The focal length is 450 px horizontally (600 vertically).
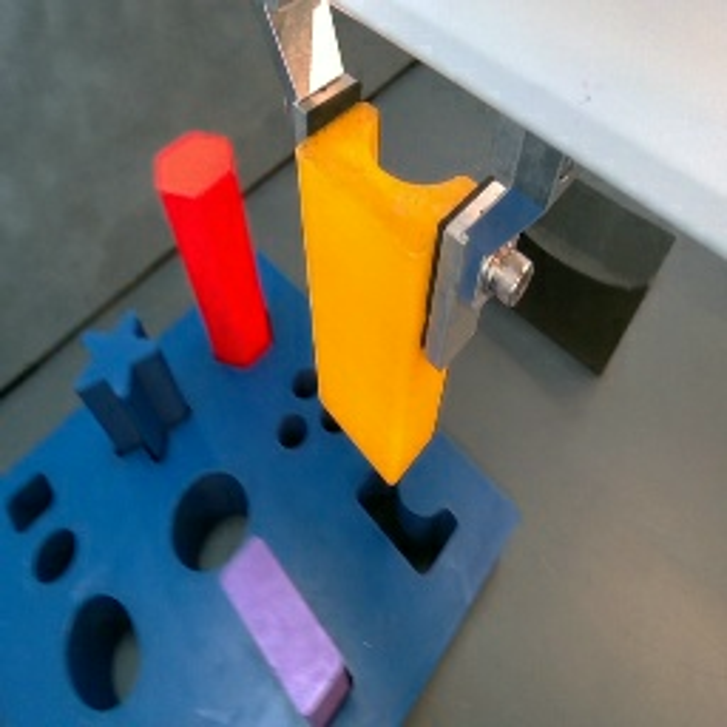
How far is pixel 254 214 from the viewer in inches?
16.91

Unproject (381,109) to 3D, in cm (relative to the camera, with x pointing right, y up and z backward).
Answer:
(3.1, 22.0, -50.5)

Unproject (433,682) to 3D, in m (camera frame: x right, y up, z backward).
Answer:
(0.044, -0.134, -0.249)

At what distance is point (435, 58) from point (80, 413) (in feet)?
0.91

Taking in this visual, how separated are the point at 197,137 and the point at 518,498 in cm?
25.5

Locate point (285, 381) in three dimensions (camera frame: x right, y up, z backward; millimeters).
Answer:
(-44, -7, -283)

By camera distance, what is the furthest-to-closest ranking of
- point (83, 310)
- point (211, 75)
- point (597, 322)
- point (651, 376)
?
point (211, 75), point (83, 310), point (651, 376), point (597, 322)

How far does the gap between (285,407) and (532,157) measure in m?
0.20

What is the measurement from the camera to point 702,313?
0.36 meters

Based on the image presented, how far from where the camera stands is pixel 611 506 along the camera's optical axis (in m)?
0.29

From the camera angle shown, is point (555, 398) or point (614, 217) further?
point (614, 217)

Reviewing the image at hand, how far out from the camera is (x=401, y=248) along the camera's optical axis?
111mm

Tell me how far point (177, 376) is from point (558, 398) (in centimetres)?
27.0

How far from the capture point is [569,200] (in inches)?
15.33

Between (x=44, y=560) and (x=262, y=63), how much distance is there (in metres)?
0.37

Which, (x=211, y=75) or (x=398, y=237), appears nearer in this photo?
(x=398, y=237)

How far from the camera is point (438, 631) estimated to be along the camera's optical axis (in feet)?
0.71

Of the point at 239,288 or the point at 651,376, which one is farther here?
the point at 651,376

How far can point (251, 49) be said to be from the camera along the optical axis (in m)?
0.43

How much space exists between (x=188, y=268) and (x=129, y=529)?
112 mm

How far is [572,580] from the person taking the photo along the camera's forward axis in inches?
10.68

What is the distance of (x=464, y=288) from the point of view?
10.9cm

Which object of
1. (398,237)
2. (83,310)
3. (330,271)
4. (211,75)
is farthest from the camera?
(211,75)
